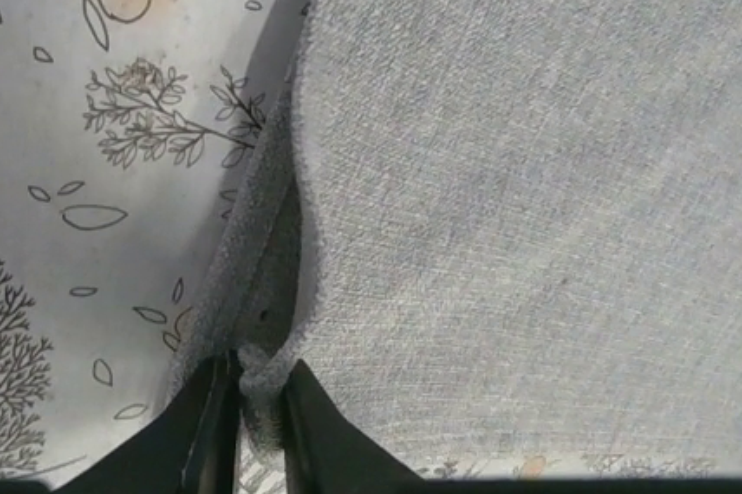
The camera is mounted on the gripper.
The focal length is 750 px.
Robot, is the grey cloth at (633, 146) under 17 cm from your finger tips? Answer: yep
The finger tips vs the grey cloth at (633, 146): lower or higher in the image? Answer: lower
